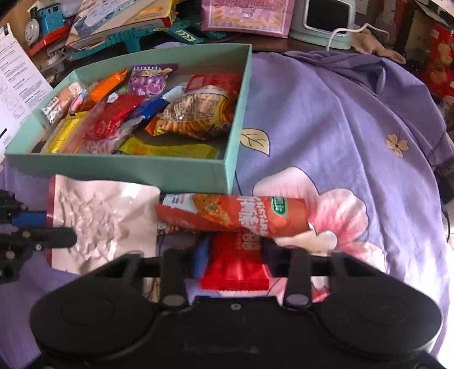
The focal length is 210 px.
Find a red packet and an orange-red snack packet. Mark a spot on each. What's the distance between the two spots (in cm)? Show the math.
Red packet: at (235, 267), depth ~ 12.6 cm
Orange-red snack packet: at (267, 217), depth ~ 15.7 cm
Gap in the image plane ~ 3.6 cm
Depth gap = 15.7 - 12.6 = 3.1 cm
Distance = sqrt(gap in the image plane**2 + depth gap**2) = sqrt(3.6**2 + 3.1**2) = 4.8 cm
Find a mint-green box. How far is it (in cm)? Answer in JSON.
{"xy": [174, 174], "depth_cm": 16.5}
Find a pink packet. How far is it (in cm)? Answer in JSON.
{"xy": [262, 17], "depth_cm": 36.5}
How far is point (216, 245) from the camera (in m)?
0.137
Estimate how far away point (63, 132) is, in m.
0.227
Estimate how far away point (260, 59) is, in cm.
35.3
